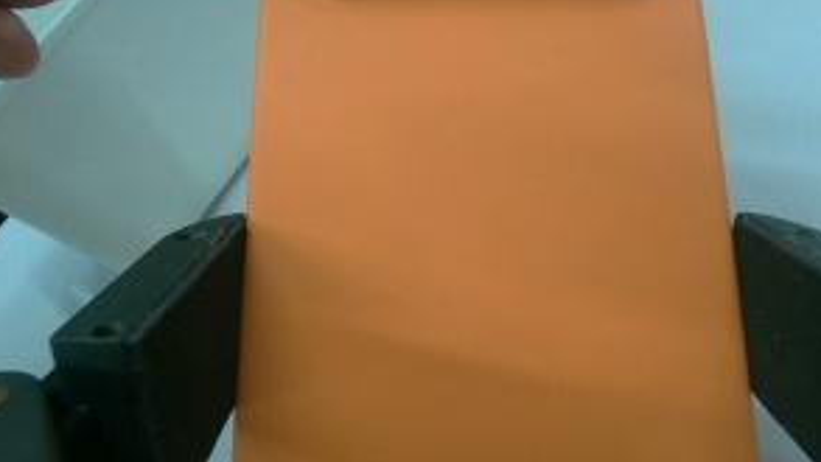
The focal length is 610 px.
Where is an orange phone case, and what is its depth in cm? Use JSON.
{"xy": [497, 427], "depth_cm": 7.9}
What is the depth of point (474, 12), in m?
0.089
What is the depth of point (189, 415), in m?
0.070
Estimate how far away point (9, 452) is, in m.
0.054
